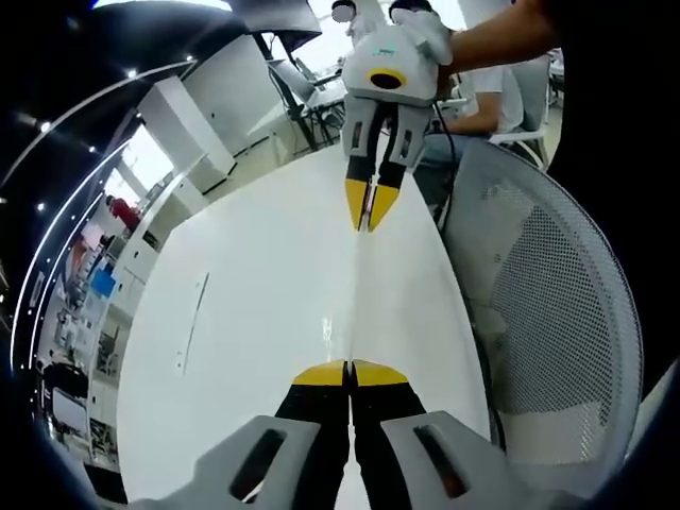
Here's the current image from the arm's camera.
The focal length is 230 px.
> Compute the depth of pixel (530, 234) in camera coordinates. Use a full sentence.
From where the picture was taken, pixel (530, 234) is about 19.4 centimeters away.
> hey which is further back, pixel (219, 135) or pixel (410, 165)
Use a full sentence.
When pixel (219, 135) and pixel (410, 165) are compared by camera distance, the farther is pixel (219, 135).
> Say whether pixel (221, 189) sits closer to the lens than pixel (389, 158) does. Yes or no?
No.
> Length of the straight line joining pixel (389, 158) and pixel (219, 135)? Use a full sentence.
Pixel (389, 158) and pixel (219, 135) are 504.2 centimeters apart.
